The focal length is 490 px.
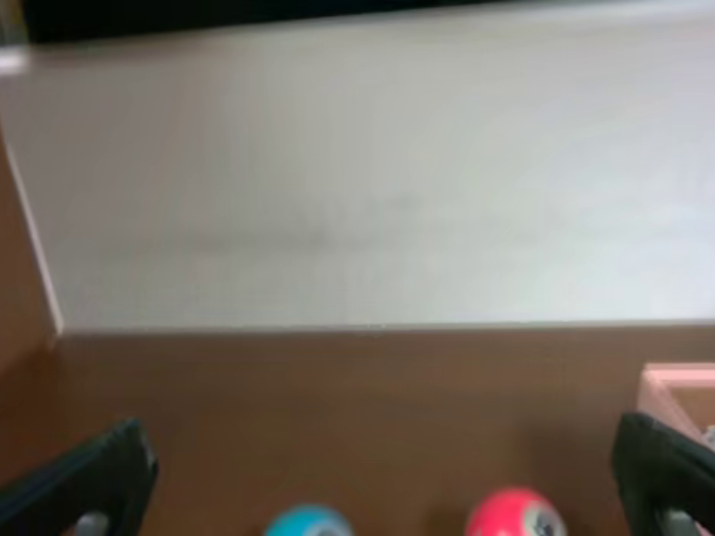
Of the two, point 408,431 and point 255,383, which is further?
point 255,383

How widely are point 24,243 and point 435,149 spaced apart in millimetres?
567

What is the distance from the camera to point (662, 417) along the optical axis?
0.299 m

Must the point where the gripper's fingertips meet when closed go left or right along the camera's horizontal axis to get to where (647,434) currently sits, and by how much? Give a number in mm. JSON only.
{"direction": "right", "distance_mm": 46}

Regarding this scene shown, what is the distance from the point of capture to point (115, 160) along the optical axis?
25.16 inches

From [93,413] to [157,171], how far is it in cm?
29.9

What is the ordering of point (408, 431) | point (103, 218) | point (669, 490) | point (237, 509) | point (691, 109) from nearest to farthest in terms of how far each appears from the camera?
point (669, 490) → point (237, 509) → point (408, 431) → point (691, 109) → point (103, 218)

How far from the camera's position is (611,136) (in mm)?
538

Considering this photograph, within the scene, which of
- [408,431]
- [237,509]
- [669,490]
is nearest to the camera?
[669,490]

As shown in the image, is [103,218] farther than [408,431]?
Yes

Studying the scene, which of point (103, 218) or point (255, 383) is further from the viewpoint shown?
point (103, 218)

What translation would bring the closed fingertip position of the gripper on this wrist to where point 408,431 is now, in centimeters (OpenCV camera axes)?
(4.3, 11.7, 35.0)

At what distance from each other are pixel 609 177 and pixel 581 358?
21.5cm

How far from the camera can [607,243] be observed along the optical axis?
578mm

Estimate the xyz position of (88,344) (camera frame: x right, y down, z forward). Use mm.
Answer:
(-368, 106, 685)

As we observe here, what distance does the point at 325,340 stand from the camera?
0.633 m

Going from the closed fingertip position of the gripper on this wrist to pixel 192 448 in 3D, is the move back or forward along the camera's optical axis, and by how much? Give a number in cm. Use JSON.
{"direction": "forward", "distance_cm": 35.6}

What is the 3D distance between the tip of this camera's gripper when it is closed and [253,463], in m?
0.367

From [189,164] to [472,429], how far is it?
1.519 ft

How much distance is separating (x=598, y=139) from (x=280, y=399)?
0.461 meters

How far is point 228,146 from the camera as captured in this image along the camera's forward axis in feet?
2.002

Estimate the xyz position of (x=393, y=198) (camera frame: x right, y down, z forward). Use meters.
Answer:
(0.046, -0.086, 0.600)

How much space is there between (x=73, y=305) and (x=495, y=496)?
66.0 cm

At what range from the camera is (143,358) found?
0.634m

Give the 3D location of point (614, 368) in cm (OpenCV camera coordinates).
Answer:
(28.0, 11.0, 50.8)

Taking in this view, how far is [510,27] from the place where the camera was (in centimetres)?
52.0

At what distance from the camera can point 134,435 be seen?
0.300ft
